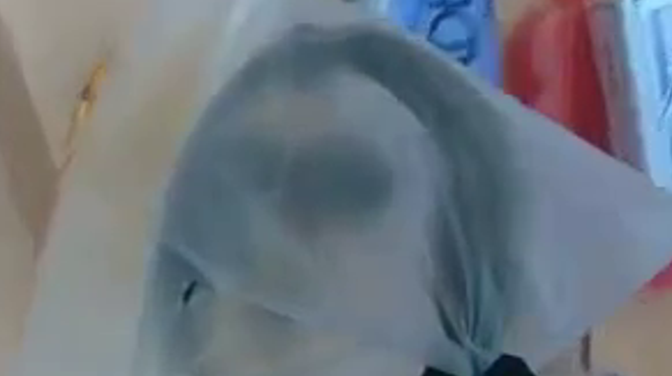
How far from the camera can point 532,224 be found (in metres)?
0.107

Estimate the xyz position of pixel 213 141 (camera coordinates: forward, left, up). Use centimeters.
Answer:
(12.7, 2.0, 0.7)

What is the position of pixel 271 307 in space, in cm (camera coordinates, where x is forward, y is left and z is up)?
(12.0, 1.0, -1.9)

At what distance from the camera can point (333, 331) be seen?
0.115 m

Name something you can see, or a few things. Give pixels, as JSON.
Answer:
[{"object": "clear bag", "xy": [324, 241]}]

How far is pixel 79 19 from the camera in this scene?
195mm

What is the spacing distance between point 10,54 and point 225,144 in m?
0.095

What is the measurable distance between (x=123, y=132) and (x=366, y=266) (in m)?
0.052

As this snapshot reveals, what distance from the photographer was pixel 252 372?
0.397 feet

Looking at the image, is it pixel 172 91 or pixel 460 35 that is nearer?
pixel 172 91

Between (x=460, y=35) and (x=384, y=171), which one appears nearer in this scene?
(x=384, y=171)

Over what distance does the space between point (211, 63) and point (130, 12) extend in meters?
0.078

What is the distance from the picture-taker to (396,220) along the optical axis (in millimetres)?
113

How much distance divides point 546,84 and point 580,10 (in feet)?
0.066

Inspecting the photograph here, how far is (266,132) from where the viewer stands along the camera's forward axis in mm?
124

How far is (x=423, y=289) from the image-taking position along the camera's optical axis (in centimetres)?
10.9

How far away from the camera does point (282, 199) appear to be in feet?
0.399

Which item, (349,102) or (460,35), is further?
(460,35)
